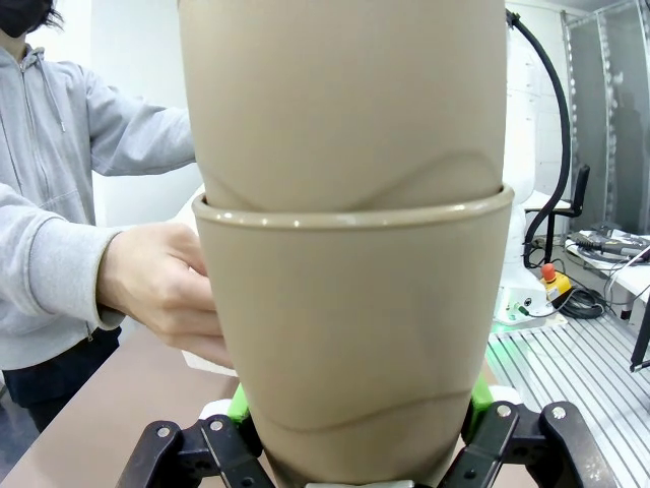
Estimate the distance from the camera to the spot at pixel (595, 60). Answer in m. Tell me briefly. Estimated at 2.74 m.
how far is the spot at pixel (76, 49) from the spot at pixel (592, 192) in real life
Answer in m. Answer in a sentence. That's roughly 4.63 m.
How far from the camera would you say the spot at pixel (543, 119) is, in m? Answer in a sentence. It's about 3.40 m away.
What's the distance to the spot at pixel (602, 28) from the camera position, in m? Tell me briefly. About 2.47 m from the camera.
